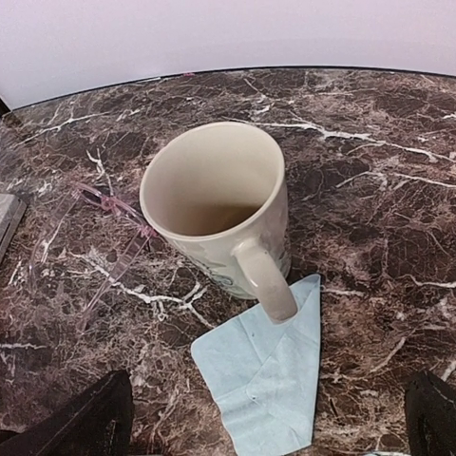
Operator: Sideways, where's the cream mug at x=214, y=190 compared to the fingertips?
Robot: 4.2cm to the left
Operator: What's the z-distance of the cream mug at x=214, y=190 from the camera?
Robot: about 24.9cm
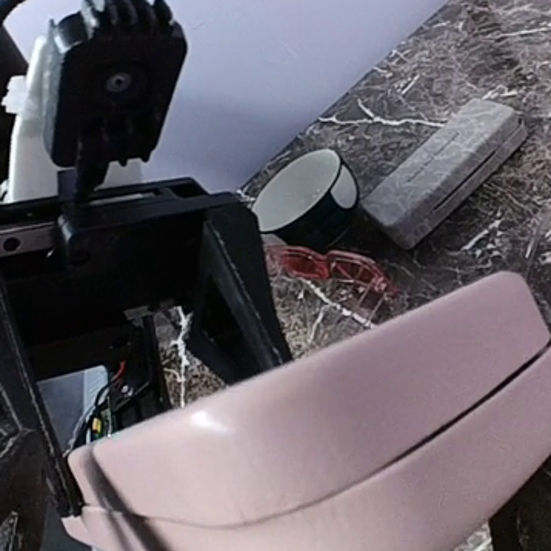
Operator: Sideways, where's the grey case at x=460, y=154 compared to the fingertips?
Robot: 16.8cm to the right
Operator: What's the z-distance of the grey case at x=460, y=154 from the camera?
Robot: about 43.3cm
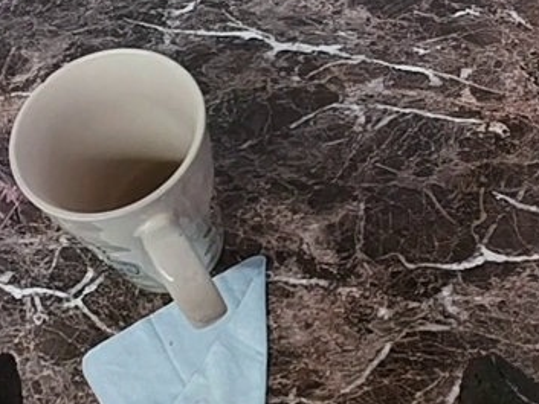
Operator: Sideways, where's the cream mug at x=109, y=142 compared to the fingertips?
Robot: 7.3cm to the left
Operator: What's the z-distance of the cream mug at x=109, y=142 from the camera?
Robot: about 28.2cm
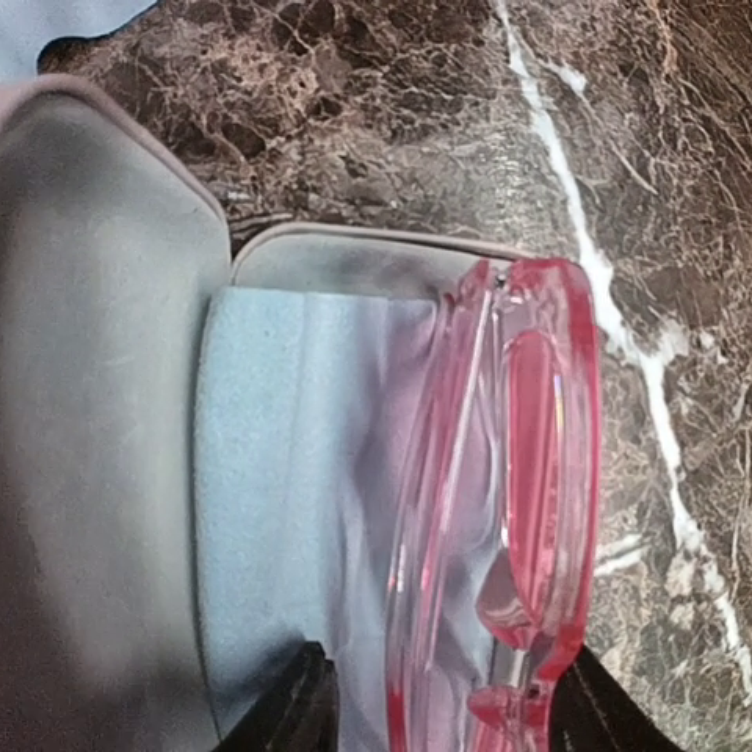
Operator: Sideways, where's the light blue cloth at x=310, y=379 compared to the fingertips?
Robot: 2.4cm to the left
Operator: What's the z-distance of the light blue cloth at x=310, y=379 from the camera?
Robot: about 9.7cm
